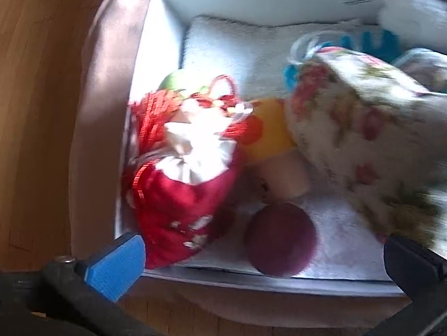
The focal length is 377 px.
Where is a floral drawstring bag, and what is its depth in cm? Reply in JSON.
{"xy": [391, 143], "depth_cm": 14.7}
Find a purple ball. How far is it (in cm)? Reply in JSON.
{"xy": [281, 239], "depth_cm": 21.8}
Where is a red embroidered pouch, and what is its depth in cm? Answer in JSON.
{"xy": [184, 199], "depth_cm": 19.4}
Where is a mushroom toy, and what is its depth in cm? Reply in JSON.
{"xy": [275, 143], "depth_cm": 22.9}
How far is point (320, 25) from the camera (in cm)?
28.9
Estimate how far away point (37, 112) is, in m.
0.80
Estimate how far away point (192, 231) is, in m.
0.21
